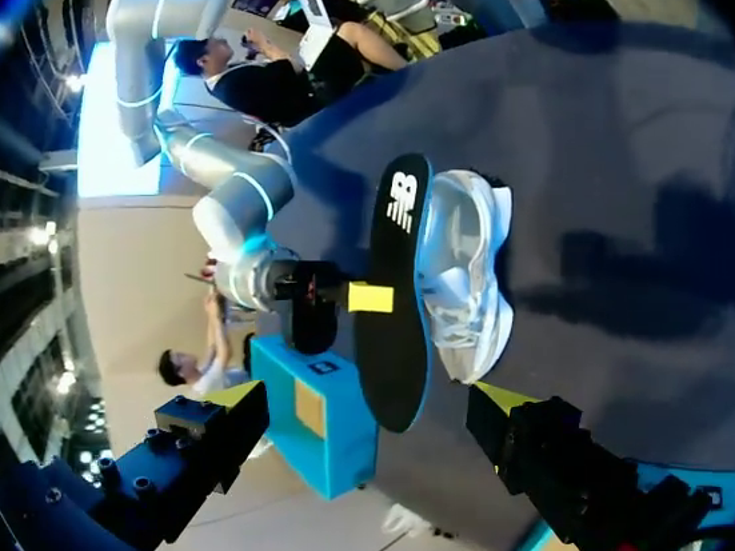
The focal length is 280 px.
Need depth of pixel (455, 416) from the camera. Give it in cm. Number only.
42.3
What is the distance between the camera and pixel (246, 394)? Give it in cm. Number only.
8.7
Estimate the camera's range to pixel (456, 98). Give it in cm. Number only.
39.5
Is pixel (326, 299) further back in the scene than pixel (319, 98)? Answer yes or no.
No.
depth check: pixel (499, 486) beyond pixel (410, 111)? Answer yes or no.
No.
How far is pixel (456, 98) from pixel (410, 111)? Give it in cm. Number only.
10.5
